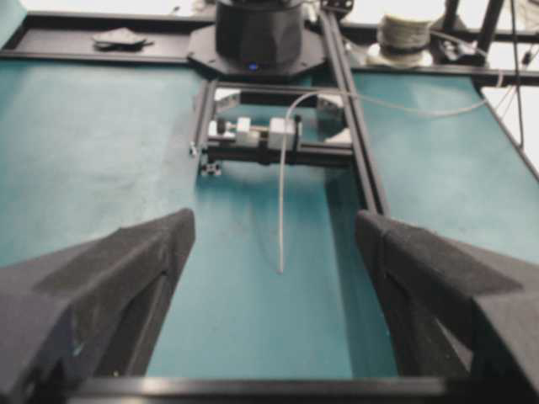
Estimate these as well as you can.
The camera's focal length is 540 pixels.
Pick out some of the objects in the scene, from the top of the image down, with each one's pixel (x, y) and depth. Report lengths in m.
white wire spool: [403, 36]; 0.822 m
white cable: [290, 111]; 0.574 m
white cable: [442, 114]; 0.709 m

